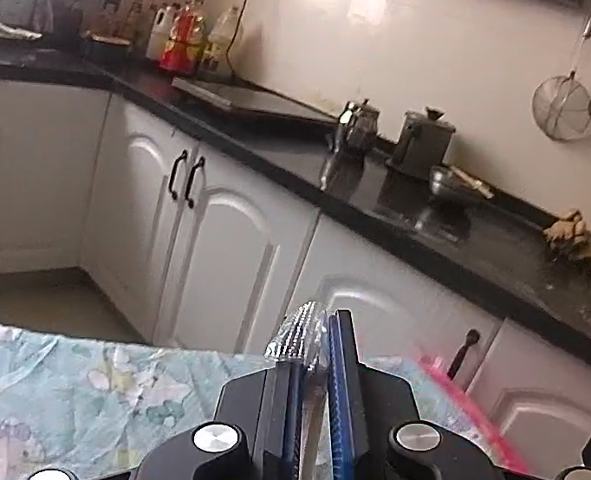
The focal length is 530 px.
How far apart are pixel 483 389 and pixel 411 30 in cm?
104.4

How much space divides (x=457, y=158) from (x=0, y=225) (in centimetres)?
128.0

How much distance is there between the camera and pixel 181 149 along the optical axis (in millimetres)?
1242

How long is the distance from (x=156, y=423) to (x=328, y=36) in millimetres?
1390

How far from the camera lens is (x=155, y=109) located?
1.290 meters

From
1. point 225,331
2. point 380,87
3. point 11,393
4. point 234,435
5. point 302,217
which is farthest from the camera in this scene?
point 380,87

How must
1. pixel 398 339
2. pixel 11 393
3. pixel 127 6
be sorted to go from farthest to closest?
pixel 127 6
pixel 398 339
pixel 11 393

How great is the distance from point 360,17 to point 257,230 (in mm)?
834

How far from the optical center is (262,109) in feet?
4.135

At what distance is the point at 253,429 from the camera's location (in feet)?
0.289

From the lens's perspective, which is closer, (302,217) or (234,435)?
(234,435)

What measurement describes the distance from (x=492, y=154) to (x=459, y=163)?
0.314 feet

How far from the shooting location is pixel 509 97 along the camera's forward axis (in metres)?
1.245

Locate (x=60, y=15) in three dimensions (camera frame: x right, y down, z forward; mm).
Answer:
(-813, -759, 1591)

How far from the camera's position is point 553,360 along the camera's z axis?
70.7 centimetres

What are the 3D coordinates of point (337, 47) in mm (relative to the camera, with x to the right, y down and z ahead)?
(130, -599, 1589)

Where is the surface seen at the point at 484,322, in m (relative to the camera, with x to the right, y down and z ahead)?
(0.289, 0.129, 0.779)

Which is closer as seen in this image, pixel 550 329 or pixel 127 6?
pixel 550 329

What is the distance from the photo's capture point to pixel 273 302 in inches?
42.46

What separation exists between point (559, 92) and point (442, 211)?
442 millimetres

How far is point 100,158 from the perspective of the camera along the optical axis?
1.488 metres

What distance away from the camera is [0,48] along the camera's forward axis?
50.27 inches

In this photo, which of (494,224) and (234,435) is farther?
(494,224)
